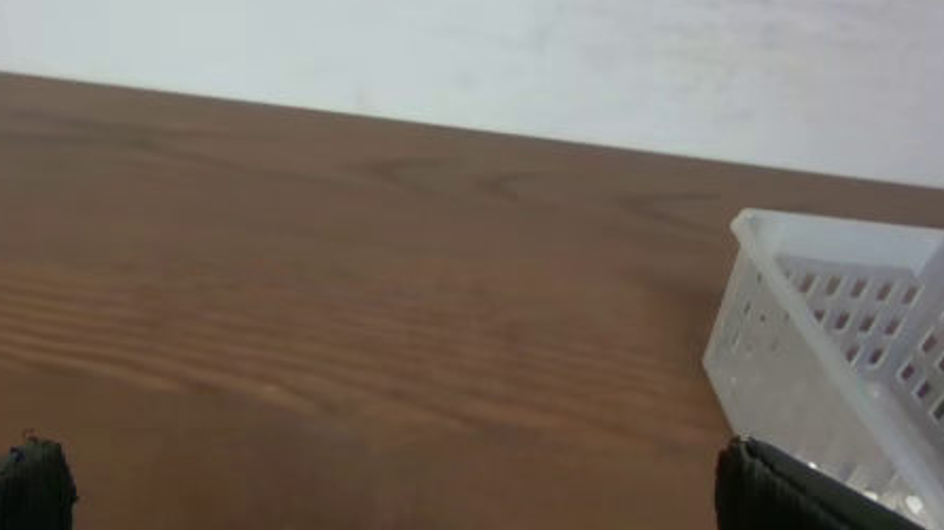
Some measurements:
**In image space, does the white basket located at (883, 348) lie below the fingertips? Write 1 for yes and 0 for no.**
0

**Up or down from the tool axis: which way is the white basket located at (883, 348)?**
Down

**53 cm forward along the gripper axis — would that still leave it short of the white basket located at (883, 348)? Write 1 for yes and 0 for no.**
0

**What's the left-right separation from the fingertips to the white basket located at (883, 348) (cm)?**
Right: 26.3 cm

